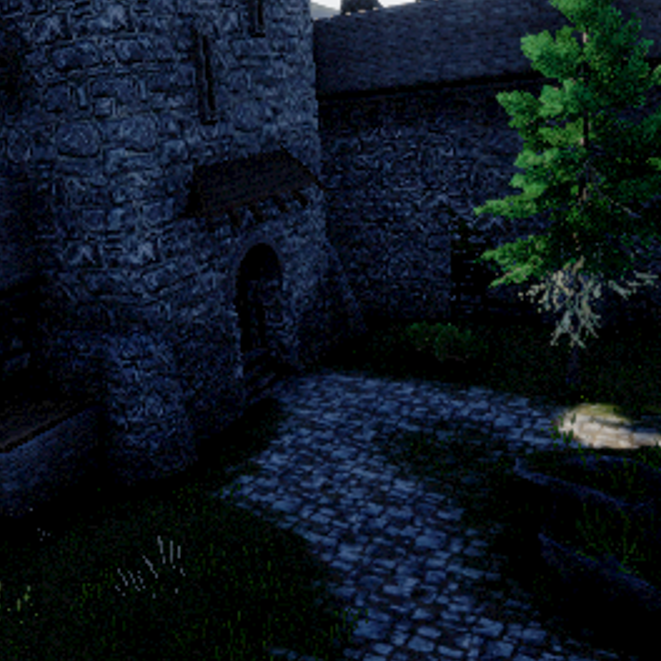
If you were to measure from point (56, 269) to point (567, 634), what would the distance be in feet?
41.9

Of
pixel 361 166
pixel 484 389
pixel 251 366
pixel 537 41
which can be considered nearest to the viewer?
pixel 537 41

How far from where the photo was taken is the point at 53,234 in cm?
1783

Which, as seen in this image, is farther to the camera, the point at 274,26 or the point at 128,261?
the point at 274,26

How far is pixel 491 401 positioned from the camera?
20413 millimetres

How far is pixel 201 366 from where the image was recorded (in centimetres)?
1916

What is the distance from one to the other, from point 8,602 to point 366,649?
6002 mm

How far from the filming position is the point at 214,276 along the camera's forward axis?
19.8 metres

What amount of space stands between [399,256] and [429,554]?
56.3 ft

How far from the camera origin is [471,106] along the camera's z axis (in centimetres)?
2740

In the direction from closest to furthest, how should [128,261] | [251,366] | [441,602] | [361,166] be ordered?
[441,602] < [128,261] < [251,366] < [361,166]

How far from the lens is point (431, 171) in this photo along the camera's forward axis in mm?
28534

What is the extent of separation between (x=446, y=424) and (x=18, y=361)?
10304mm

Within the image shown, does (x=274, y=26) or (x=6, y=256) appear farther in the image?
(x=274, y=26)

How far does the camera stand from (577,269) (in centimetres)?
2027

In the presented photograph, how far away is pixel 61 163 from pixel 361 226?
14.7 m

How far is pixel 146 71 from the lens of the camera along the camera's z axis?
16.8 m

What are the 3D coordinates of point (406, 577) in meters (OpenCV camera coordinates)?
(1.13, 3.93, 13.31)

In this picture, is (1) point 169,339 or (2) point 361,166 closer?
(1) point 169,339

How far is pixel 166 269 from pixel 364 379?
7.22 m

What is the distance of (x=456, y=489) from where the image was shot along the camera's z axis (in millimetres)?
16500

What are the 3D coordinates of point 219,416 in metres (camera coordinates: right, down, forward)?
(-2.79, 2.12, 19.62)

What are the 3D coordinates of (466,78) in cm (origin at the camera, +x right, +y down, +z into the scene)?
(420, -807, 2667)
